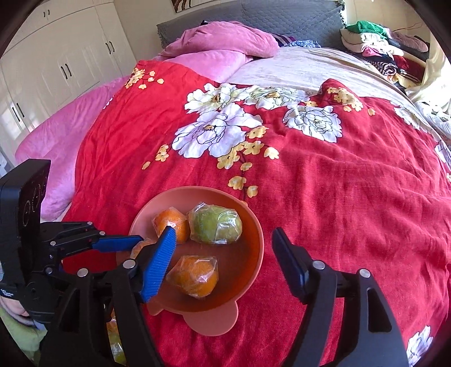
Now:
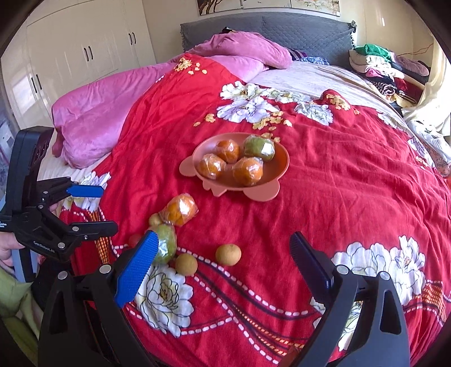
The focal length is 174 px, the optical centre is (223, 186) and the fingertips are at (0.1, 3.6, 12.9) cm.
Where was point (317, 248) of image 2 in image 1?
out of view
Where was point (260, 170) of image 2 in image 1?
[210, 279]
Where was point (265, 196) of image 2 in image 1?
[215, 329]
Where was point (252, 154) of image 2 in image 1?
[201, 242]
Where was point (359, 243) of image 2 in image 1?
out of view
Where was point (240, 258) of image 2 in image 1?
out of view
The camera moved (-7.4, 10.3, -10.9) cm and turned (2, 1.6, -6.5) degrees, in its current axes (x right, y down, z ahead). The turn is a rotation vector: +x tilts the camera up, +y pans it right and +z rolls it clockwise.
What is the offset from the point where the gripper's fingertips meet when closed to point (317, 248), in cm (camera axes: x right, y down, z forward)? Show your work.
In image 1: out of view, so can't triangulate
Estimated depth ≈ 15.9 cm
Right of the camera ≈ 10.2 cm
Down from the camera ≈ 6.6 cm
From the fingertips = (right, down, depth) - fingertips = (10.2, 6.6, 15.9) - (0.1, 3.6, 12.9) = (10.1, 3.0, 3.0) cm
Between the fingers? no
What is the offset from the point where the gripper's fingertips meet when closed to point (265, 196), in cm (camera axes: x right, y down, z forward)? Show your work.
In image 1: (215, 329)
Lens distortion: too large to triangulate
Estimated depth ≈ 20.8 cm
Right of the camera = (x - centre x) * depth / focal length = (265 - 223) * 20.8 / 174 = 5.0 cm
Down from the camera = (y - centre y) * depth / focal length = (196 - 186) * 20.8 / 174 = 1.2 cm
From the fingertips = (right, down, depth) - fingertips = (5.0, 1.2, 20.8) - (0.1, 3.6, 12.9) = (4.9, -2.4, 7.9) cm
Between the fingers? no
